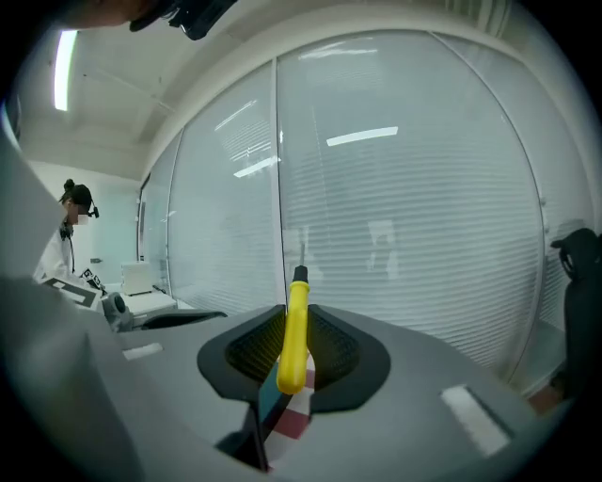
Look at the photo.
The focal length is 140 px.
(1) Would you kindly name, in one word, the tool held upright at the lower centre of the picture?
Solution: Screwdriver
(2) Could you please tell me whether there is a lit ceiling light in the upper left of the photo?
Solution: Yes, a bright ceiling light is on in the upper left.
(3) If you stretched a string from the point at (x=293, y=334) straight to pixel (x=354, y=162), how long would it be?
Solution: 0.460 m
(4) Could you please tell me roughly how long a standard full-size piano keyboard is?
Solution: A standard 88-key piano keyboard is about 1.2 metres long.
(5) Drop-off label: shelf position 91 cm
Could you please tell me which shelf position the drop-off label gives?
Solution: The label gives a shelf position of 91 cm.
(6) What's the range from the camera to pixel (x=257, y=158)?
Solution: 0.533 m
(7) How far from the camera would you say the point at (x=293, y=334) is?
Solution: 0.096 m
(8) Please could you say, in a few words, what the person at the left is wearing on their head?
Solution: A dark cap
